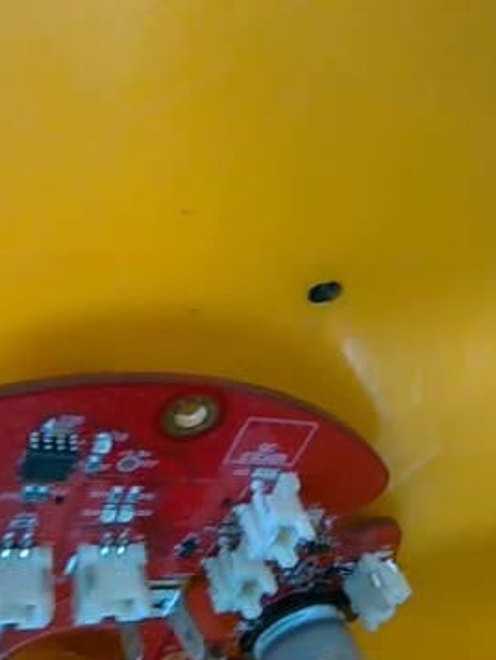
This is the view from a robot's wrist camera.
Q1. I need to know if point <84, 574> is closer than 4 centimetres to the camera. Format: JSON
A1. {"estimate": false}

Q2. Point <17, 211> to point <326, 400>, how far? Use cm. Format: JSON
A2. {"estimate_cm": 4.4}

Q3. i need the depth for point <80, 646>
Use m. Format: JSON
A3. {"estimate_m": 0.104}

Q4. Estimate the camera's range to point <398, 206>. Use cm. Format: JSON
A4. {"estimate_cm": 8.0}

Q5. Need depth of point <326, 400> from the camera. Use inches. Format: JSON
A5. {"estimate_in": 3.7}

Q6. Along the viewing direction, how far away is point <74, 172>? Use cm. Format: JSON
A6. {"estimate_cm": 7.8}

